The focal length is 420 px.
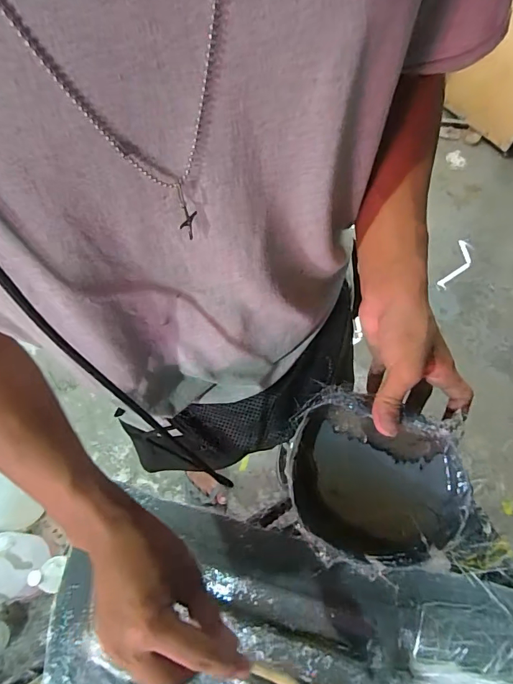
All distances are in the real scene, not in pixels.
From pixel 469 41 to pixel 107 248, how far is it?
0.959 feet

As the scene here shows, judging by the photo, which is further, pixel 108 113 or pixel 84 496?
pixel 84 496

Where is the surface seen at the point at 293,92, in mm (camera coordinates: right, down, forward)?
(18, -125, 213)

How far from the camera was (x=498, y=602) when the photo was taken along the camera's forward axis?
39.9cm

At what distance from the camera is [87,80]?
16.4cm

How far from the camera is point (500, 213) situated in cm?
170.6

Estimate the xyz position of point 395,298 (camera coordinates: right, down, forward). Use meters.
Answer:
(0.120, -0.038, 0.369)

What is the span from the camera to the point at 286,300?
0.36 m

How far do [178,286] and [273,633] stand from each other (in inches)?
13.45

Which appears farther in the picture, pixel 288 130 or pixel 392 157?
pixel 392 157

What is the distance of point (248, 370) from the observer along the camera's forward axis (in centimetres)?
42.6

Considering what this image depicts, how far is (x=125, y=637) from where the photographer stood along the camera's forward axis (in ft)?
0.90

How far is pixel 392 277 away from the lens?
0.37 meters

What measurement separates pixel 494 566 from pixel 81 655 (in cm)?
42.4

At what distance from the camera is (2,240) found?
20.1 centimetres

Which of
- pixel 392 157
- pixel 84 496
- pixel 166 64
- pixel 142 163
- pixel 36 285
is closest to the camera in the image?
pixel 166 64

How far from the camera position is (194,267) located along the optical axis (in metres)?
0.29

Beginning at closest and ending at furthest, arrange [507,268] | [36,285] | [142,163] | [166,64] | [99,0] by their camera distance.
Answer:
[99,0], [166,64], [142,163], [36,285], [507,268]

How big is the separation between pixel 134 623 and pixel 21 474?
0.14 meters

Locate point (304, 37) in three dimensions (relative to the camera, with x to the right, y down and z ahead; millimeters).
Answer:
(21, -138, 192)

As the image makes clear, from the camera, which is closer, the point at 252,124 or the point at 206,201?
the point at 252,124

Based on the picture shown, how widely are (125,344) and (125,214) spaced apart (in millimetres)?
114

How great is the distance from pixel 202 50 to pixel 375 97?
126 millimetres
